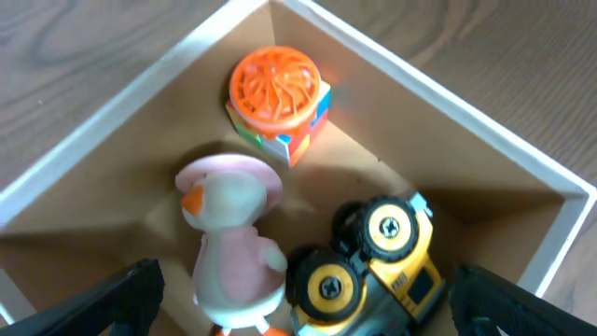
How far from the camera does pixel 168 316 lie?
0.650 feet

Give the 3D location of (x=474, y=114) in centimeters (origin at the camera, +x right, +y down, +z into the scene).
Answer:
(7.5, -2.4, 13.1)

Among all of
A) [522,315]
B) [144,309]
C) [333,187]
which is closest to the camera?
[522,315]

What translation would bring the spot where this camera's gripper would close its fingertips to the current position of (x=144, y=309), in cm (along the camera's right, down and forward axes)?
(-4.5, 0.7, -0.8)

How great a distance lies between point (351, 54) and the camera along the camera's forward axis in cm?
15.3

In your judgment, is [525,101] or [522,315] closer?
[522,315]

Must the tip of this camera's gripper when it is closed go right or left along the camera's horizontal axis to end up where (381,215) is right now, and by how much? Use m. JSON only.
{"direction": "right", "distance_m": 0.040}

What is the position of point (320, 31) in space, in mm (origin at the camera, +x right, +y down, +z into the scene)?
(10, -70, 154)

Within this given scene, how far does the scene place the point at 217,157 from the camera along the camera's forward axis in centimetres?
17.7

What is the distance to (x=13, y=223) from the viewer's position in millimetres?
129

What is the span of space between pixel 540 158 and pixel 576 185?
0.016 metres

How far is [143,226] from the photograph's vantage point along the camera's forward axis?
0.708 ft

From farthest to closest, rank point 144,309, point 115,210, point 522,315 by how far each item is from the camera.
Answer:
point 115,210 → point 144,309 → point 522,315

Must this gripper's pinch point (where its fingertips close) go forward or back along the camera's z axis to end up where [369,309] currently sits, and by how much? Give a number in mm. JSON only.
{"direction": "forward", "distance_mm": 53}

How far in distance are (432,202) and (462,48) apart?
14.8 centimetres

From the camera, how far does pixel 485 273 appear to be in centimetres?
8.3

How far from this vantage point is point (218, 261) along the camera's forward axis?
0.154 meters

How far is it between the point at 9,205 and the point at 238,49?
5.05 inches

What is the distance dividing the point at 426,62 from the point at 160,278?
0.853ft

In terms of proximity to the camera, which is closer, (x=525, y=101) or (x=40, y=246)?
(x=40, y=246)

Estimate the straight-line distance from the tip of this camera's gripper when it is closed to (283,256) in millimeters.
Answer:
65

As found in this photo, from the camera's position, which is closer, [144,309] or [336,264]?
[144,309]

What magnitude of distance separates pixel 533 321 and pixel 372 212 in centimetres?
8.6

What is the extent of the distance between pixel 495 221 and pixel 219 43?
18.3cm

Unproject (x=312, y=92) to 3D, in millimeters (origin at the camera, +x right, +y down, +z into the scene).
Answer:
(6, -41, 164)

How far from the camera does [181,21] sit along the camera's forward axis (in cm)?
27.7

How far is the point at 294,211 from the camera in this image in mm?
219
